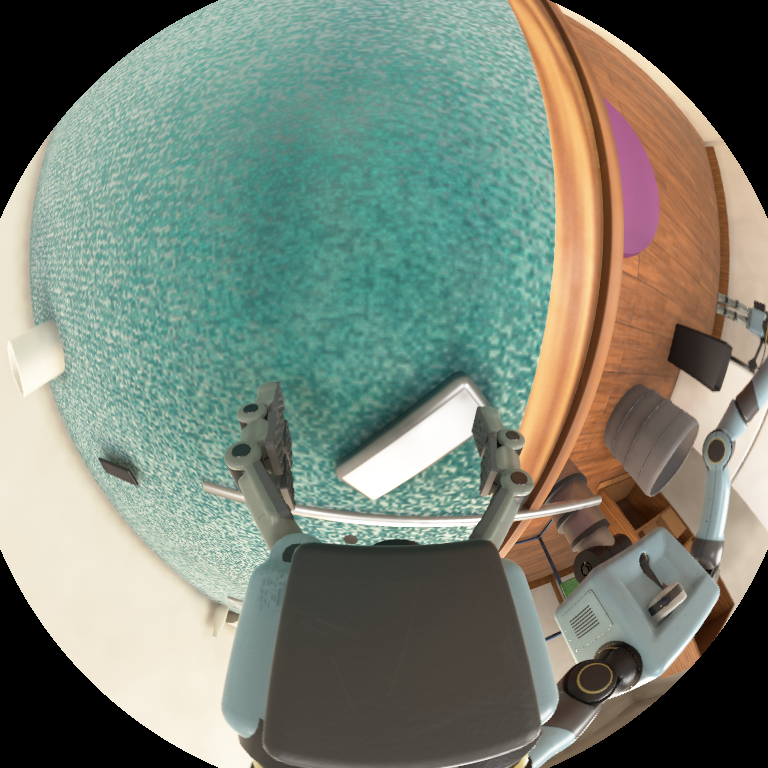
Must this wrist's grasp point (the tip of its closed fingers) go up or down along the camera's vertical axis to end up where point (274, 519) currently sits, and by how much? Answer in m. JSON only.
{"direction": "down", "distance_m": 0.019}

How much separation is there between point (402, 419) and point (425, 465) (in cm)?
4.4

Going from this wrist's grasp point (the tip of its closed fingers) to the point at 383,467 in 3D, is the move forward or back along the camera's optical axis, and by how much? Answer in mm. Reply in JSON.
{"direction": "forward", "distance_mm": 39}

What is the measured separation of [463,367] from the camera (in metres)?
0.166

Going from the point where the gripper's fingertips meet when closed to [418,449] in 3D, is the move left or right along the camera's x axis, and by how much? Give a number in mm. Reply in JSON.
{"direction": "right", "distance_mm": 25}

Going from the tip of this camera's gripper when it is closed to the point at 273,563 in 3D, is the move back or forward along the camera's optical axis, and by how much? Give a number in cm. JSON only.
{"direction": "back", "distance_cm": 10.1}

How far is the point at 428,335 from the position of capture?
0.156m

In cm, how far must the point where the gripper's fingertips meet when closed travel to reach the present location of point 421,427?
3.7

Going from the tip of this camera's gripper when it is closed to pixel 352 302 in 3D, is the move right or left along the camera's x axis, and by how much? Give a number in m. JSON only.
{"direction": "left", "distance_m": 0.019}

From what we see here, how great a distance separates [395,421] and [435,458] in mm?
43

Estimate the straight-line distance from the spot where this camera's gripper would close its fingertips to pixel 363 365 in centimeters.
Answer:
3.9

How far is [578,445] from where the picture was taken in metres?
1.226

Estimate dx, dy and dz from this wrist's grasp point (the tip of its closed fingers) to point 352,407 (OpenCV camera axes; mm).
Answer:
(-22, -3, 32)

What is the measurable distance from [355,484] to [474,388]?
118 millimetres

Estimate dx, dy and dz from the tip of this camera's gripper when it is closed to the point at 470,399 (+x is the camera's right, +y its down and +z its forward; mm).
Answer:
(58, -9, 17)

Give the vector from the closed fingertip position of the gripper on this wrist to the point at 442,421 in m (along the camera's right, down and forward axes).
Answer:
(0.040, 0.006, 0.023)

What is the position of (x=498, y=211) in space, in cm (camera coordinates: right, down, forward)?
(7.2, -10.9, 12.1)

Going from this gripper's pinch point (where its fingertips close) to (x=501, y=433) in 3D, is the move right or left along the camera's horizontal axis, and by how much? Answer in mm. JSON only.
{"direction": "right", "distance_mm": 59}

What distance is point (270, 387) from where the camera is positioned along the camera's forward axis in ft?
0.407

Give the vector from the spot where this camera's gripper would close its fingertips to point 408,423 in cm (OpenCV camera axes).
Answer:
(1.7, 0.7, 2.5)
